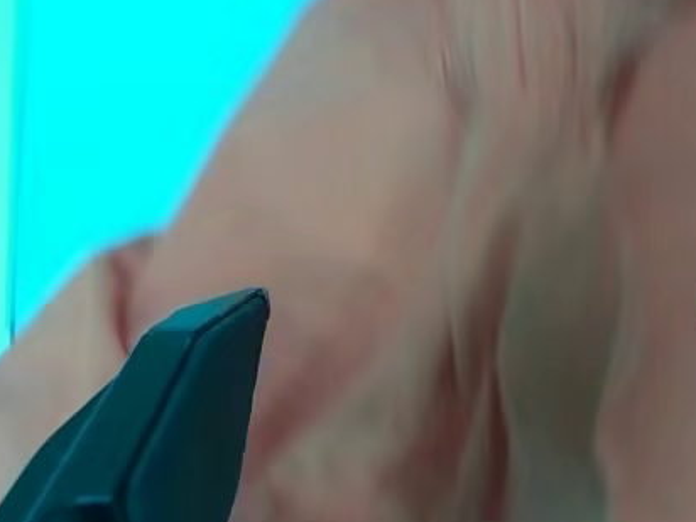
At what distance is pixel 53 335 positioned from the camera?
23.3 centimetres

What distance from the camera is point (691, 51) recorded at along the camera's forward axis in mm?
188

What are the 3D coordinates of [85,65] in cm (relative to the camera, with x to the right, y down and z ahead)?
(-10.7, -8.1, 28.7)

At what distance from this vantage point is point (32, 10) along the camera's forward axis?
30.8cm

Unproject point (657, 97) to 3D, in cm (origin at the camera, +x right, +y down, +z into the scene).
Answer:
(9.1, -4.9, 18.9)

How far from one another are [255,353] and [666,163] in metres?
0.14

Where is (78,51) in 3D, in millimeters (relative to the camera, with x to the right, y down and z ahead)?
(-111, -87, 291)

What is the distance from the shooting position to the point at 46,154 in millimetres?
281

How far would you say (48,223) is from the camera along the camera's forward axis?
0.27 meters

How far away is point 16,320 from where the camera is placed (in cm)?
26.1

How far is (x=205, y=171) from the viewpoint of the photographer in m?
0.23

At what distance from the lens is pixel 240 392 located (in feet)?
0.31

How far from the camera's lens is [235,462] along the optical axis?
0.300 feet

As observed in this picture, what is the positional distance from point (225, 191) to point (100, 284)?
0.05m

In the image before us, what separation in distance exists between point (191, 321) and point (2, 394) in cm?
18.3

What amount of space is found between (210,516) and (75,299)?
169 mm

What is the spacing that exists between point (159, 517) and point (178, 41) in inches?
9.23
